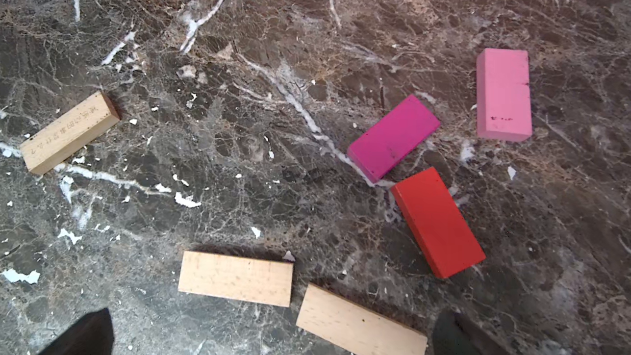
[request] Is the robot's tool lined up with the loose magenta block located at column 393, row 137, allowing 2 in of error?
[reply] No.
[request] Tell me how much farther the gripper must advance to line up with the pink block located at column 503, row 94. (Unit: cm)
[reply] Something like 15.8 cm.
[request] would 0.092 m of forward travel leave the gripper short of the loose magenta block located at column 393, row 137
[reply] Yes.
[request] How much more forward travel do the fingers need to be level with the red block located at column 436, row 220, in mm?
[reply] I'd say 107 mm.
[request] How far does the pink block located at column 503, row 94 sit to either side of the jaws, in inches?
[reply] It's 6.4 in to the right.
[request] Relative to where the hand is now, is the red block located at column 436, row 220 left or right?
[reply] Right.
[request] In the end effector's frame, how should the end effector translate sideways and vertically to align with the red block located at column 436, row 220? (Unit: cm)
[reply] The gripper should go 10.6 cm to the right and 5.1 cm down.
